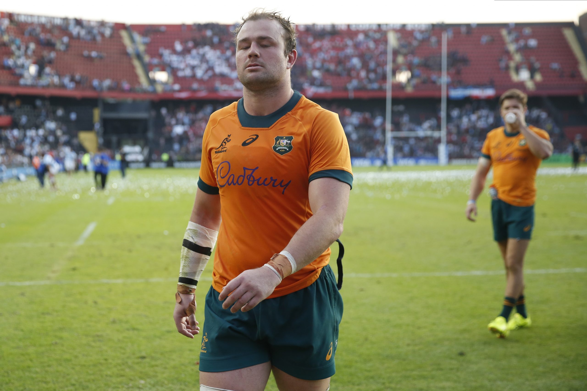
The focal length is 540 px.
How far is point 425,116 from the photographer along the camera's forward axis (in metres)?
52.3

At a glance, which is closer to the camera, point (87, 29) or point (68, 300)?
point (68, 300)

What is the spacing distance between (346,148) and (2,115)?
47.8 m

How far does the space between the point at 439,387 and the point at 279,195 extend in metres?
2.65

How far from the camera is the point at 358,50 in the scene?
5484 centimetres

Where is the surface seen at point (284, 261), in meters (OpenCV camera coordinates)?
(-0.04, 0.27, 2.23)

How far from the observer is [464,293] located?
7.15 metres

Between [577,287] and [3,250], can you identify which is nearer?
[577,287]

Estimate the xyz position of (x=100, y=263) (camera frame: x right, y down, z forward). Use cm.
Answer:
(-329, 115, 917)

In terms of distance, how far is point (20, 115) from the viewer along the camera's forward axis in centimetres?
4431

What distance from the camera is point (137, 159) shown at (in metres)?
47.1

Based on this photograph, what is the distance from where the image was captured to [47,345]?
207 inches

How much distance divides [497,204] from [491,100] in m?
51.0

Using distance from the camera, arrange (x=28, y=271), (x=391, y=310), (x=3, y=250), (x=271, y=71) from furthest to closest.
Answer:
(x=3, y=250), (x=28, y=271), (x=391, y=310), (x=271, y=71)

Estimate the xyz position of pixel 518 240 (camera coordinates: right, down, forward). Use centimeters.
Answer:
(231, 46, 554)

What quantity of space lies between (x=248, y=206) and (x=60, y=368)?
3.11m

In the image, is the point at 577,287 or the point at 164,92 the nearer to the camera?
the point at 577,287

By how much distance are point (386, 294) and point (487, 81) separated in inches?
1986

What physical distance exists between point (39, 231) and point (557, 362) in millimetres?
11533

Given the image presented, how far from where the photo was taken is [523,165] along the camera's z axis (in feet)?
18.5

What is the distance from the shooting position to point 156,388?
14.1 ft

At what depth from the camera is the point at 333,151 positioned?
8.11 ft

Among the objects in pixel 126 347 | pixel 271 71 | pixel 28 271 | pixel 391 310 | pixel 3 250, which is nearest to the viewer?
pixel 271 71
